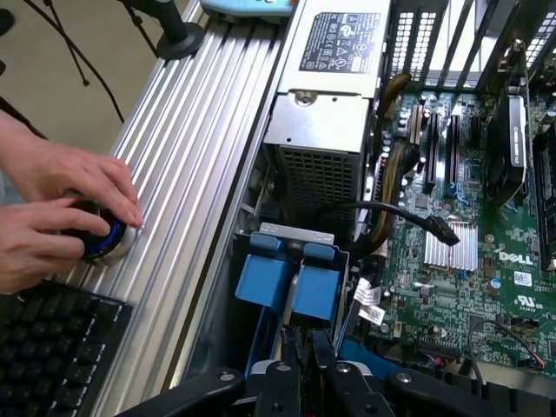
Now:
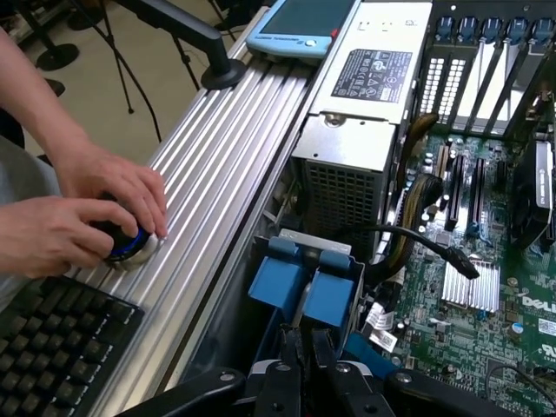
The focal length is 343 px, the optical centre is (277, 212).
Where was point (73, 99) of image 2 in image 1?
[16, 78]
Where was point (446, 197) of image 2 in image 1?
[423, 160]
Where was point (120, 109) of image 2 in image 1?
[73, 83]
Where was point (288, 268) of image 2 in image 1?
[273, 264]
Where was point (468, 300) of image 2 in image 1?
[449, 261]
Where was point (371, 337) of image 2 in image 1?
[360, 313]
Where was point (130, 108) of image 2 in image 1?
[85, 79]
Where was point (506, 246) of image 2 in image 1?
[483, 203]
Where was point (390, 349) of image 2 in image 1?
[379, 322]
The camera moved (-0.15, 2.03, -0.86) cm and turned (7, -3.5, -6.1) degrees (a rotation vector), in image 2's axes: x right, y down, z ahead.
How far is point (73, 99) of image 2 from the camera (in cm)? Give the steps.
Same point in image 1: (16, 78)
Lens distortion: small
Corrected for the turn = (16, 78) rotated by (-7, 3.5, 6.1) degrees = (70, 105)
Shift in y = 105 - 99 = 6 px, too small to triangulate
Depth by eye ≈ 215.5 cm
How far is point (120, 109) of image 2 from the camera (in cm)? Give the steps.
Same point in image 1: (73, 83)
Lens distortion: small
Corrected for the turn = (73, 83) rotated by (-7, 3.5, 6.1) degrees = (119, 114)
Shift in y = 114 - 109 = 5 px, too small to triangulate
Depth by eye ≈ 200.0 cm
